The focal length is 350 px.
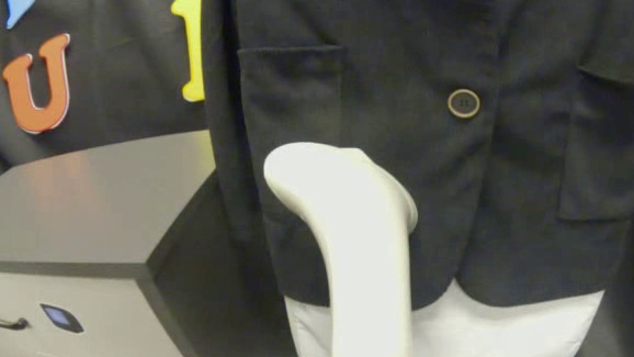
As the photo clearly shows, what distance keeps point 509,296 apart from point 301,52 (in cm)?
28.4

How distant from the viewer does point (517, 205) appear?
0.241m

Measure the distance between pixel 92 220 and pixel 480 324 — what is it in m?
0.370

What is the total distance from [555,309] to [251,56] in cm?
36.8

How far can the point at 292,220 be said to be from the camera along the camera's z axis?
28.8 centimetres

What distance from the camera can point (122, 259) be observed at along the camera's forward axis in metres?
0.203

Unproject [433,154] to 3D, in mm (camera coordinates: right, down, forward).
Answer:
(83, -22, 248)

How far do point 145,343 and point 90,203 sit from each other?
6.29 inches

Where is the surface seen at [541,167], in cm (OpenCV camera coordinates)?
(16.6, -1.7, 22.9)

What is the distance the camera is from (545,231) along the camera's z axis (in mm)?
238

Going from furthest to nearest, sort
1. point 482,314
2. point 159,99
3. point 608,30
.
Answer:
point 159,99 → point 482,314 → point 608,30

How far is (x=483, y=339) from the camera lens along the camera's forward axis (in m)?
0.277

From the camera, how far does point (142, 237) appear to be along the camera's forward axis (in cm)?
22.8

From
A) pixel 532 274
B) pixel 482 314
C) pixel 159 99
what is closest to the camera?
pixel 532 274

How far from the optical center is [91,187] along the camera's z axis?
0.337 metres

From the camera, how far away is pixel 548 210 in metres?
0.234

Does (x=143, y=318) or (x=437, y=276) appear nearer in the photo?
(x=143, y=318)

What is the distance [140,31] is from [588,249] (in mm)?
890

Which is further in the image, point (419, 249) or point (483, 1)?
point (419, 249)

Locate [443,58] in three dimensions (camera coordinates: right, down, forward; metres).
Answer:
(0.084, -0.103, 0.229)

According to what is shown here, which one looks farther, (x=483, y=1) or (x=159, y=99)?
(x=159, y=99)

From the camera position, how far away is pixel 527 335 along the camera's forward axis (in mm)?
265

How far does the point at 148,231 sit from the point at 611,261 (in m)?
0.395
